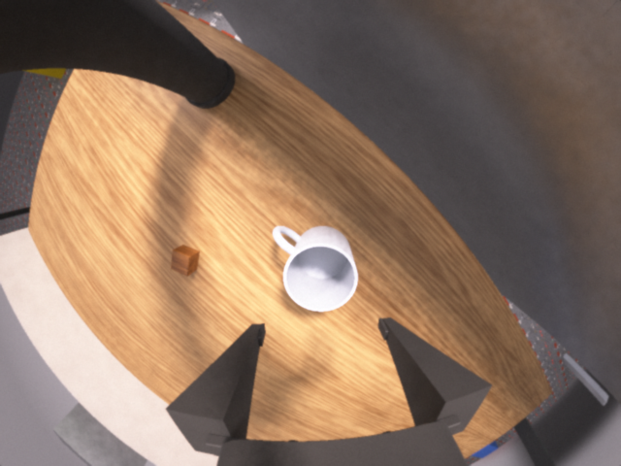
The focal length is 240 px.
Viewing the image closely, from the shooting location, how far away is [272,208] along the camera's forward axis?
0.36 m

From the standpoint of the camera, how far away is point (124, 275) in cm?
42.3

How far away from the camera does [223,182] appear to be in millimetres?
361

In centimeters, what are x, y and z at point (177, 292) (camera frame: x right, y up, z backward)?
(-26.3, -11.8, -41.6)

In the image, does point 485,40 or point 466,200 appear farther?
point 466,200

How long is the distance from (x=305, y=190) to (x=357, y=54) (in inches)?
13.43

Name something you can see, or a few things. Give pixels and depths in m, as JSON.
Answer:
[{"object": "mug", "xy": [318, 267], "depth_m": 0.376}, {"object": "cube", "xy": [184, 260], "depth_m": 0.357}]

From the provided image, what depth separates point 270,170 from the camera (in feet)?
1.15

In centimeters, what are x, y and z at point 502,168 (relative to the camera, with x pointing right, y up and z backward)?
(35.9, 12.1, -34.1)

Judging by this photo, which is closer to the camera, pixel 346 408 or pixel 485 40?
pixel 485 40

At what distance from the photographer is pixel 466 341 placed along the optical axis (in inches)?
15.53

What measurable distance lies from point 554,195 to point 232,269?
0.56 m

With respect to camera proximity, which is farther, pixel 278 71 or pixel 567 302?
pixel 567 302

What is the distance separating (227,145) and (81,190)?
0.43 meters

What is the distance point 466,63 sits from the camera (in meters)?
0.22

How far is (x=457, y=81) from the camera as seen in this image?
0.26 m

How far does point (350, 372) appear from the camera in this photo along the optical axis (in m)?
0.43

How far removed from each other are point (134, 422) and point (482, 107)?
104.9 centimetres
